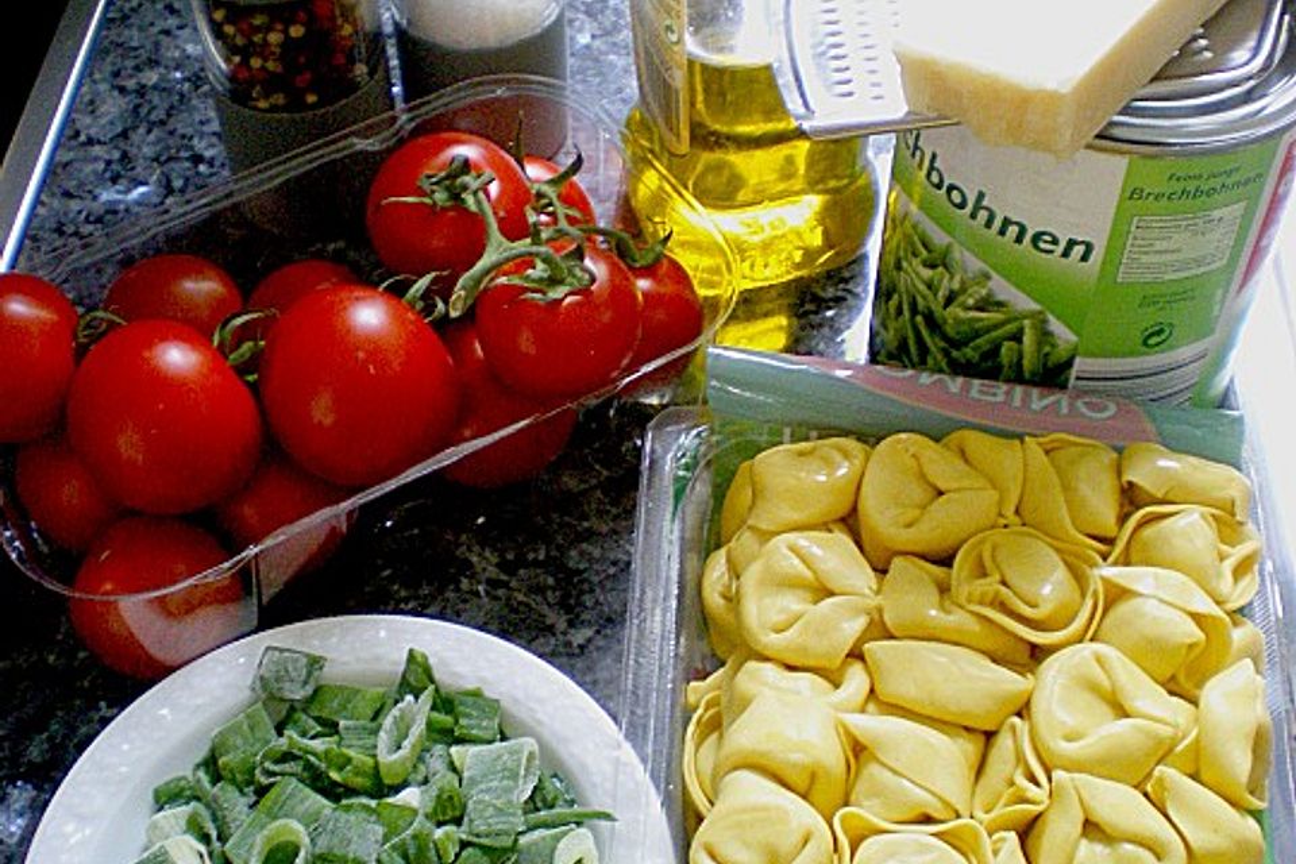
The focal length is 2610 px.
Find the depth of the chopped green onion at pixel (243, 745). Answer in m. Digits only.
0.569
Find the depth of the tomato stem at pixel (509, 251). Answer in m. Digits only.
0.598
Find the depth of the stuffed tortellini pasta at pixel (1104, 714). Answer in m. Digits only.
0.533
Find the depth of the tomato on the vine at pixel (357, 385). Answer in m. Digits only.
0.583
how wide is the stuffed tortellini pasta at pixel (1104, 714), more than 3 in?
No
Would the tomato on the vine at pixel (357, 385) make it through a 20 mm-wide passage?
No
